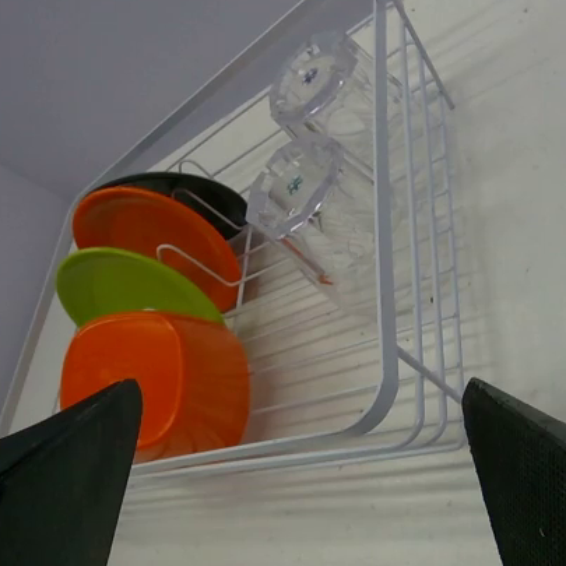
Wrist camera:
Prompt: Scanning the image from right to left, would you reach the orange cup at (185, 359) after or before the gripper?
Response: After

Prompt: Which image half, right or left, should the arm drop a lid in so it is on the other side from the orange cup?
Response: Right

